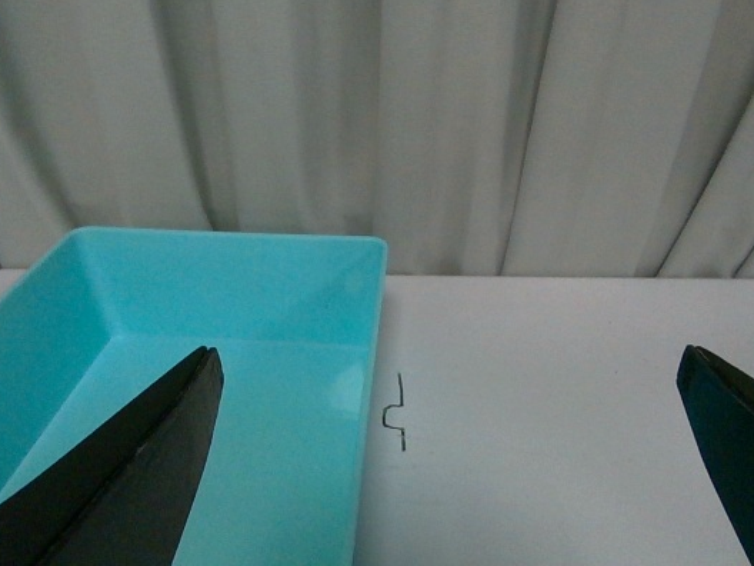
Lining my fingers up with the turquoise bin at (149,295) takes a sideways move of 201 mm to the left.
The approach depth from the fingertips to the turquoise bin at (149,295) is about 293 mm.
